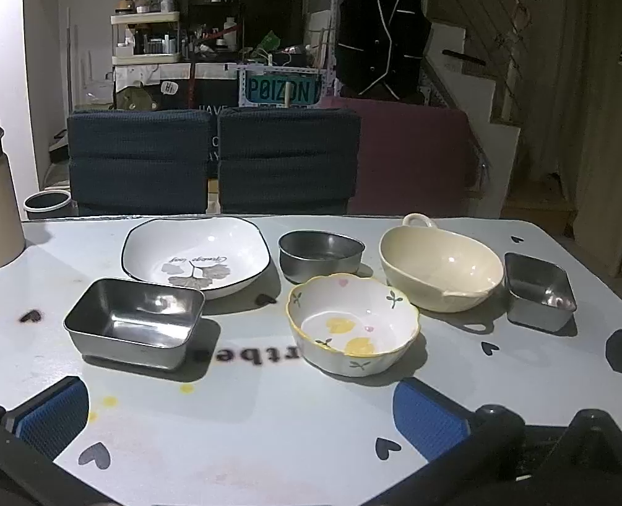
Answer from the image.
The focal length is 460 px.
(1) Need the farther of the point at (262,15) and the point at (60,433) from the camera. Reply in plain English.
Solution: the point at (262,15)
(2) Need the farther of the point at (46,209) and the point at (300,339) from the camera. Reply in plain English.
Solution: the point at (46,209)
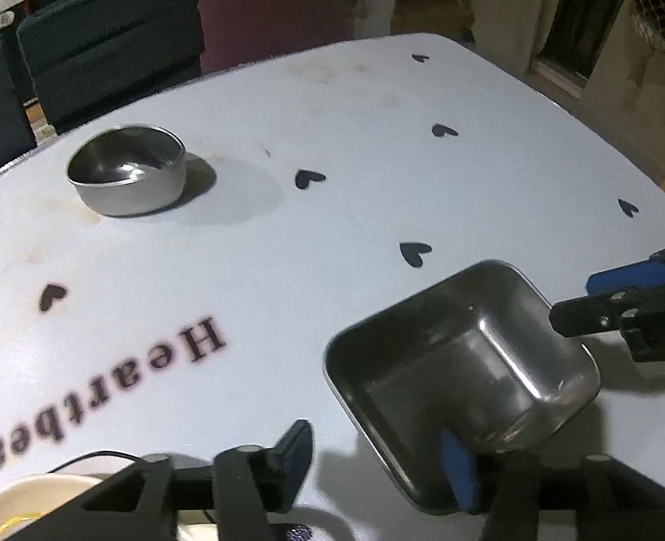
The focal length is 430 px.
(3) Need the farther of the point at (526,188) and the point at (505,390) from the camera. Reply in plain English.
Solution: the point at (526,188)
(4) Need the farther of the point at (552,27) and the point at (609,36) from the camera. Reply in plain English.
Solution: the point at (552,27)
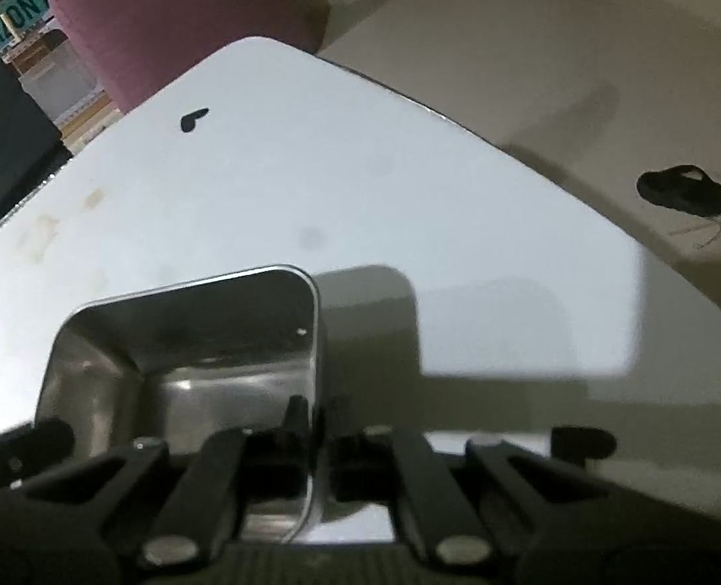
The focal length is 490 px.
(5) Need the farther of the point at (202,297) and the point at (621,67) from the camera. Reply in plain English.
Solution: the point at (621,67)
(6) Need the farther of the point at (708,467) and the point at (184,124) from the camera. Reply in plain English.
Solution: the point at (184,124)
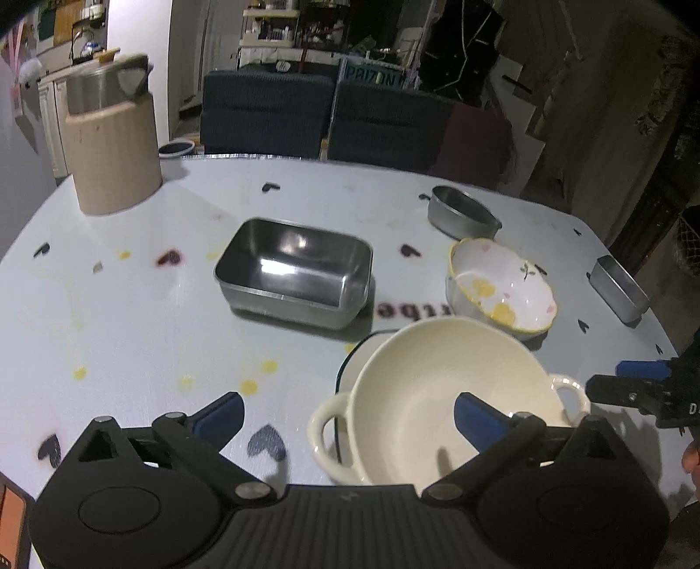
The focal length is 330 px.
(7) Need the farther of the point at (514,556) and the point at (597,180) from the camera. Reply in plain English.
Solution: the point at (597,180)
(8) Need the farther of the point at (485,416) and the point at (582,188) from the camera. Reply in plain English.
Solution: the point at (582,188)
